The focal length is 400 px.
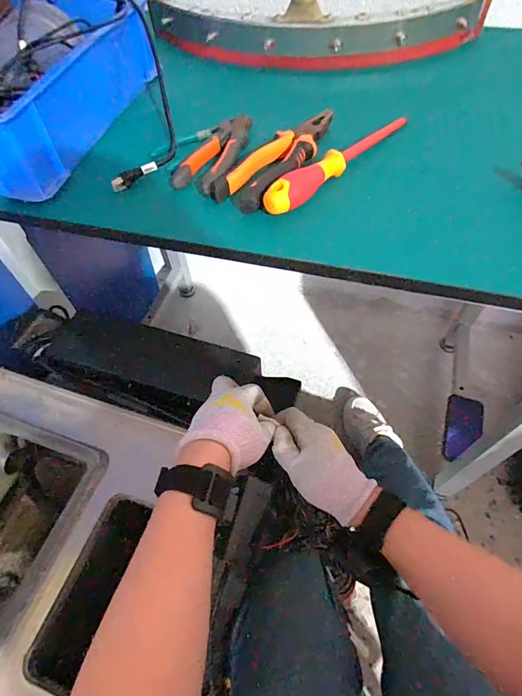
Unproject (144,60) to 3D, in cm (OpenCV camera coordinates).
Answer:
(-16.7, -41.1, 57.0)

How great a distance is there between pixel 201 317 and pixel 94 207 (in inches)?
30.18

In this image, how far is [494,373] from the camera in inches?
42.80

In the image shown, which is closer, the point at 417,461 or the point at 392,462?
the point at 392,462

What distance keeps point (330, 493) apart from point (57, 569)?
26.7 centimetres

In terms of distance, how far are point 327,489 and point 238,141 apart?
40.2cm

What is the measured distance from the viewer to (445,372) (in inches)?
42.90

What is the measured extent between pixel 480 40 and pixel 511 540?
0.98 metres

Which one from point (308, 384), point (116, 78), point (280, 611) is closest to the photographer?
point (280, 611)

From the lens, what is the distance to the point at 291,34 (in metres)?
0.57

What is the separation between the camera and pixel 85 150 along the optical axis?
49.6cm

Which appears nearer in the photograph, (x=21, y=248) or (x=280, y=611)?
(x=280, y=611)

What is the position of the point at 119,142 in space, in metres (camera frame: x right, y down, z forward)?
(-0.188, -0.272, 0.529)

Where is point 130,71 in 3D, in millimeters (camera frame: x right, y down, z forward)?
(-182, -385, 555)

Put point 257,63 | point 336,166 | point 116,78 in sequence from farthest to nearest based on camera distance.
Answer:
point 257,63 → point 116,78 → point 336,166

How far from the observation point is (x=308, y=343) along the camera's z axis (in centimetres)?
121.5

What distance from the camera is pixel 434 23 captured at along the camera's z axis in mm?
576

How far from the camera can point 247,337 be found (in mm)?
1266

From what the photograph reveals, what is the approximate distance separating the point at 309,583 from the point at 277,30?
74.7 cm

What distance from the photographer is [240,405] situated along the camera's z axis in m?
0.38

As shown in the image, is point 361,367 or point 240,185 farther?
point 361,367

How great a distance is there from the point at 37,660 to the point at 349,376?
94.4 cm

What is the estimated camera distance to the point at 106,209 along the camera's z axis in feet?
1.60
